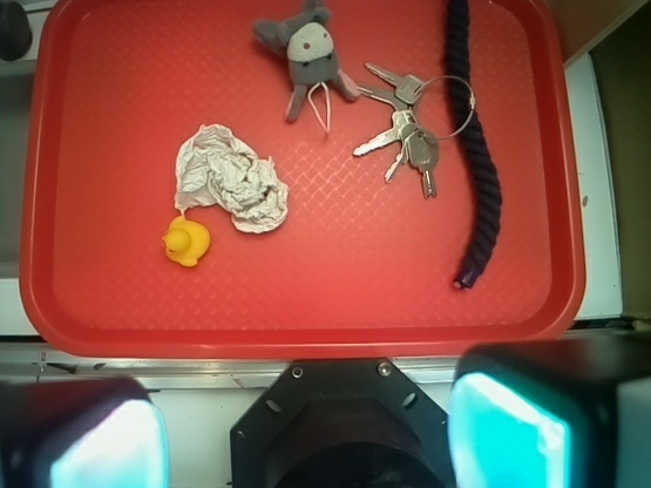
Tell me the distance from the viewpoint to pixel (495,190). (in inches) Depth: 11.5 inches.
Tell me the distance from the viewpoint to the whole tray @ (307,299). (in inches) Depth: 11.5 inches.
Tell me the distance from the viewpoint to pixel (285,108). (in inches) Depth: 11.9 inches.
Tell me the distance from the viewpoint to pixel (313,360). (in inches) Depth: 10.9 inches.
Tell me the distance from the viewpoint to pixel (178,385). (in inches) Depth: 11.3 inches.
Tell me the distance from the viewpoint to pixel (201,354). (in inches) Depth: 10.7 inches.
